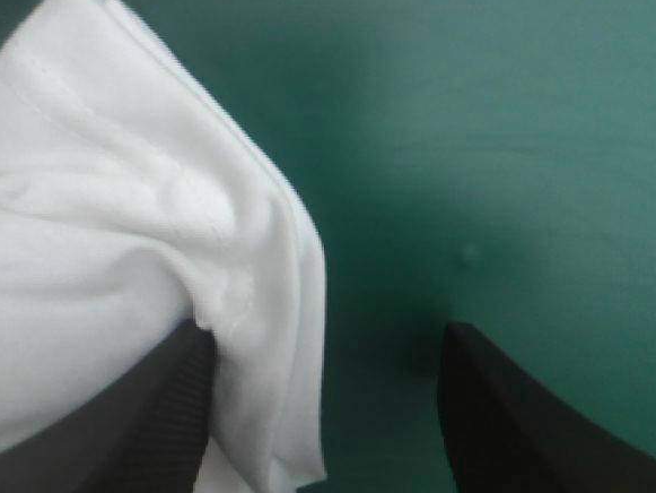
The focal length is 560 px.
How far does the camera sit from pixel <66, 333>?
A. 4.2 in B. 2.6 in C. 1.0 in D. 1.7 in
A. 4.2 in
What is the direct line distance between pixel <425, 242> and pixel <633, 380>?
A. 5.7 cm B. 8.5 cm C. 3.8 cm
A. 5.7 cm
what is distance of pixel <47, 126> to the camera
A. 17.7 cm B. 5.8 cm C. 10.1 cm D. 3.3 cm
C. 10.1 cm
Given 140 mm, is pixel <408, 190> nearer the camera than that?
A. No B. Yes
B. Yes
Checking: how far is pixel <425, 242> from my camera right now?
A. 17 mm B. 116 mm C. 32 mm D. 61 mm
B. 116 mm
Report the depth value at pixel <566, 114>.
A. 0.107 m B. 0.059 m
A. 0.107 m
